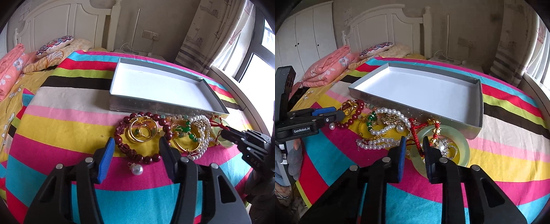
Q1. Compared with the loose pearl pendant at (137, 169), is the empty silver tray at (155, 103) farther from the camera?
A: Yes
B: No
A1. A: Yes

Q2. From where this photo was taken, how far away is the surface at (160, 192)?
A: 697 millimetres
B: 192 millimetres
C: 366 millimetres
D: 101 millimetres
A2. D: 101 millimetres

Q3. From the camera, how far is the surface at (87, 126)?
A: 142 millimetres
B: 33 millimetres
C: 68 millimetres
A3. A: 142 millimetres

